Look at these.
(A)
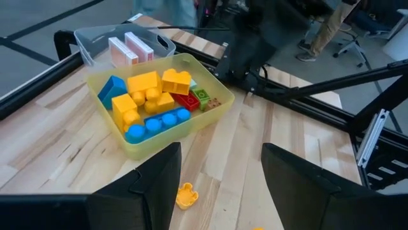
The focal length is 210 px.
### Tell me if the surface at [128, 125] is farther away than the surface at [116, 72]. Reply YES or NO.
NO.

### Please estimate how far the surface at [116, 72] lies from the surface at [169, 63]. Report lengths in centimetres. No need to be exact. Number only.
13

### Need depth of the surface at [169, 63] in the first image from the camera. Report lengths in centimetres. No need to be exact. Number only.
50

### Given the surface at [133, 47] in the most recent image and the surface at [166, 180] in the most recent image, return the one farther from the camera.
surface at [133, 47] in the most recent image

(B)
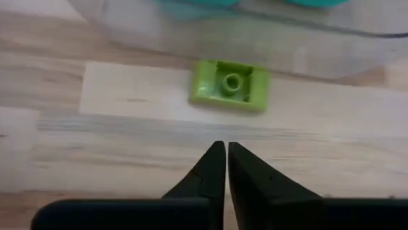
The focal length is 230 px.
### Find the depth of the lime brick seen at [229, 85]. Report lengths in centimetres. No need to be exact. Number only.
18

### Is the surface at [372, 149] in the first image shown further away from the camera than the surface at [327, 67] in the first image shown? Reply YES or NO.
NO.

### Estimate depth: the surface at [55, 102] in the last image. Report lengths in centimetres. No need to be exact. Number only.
18

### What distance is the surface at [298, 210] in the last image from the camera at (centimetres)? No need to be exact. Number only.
4

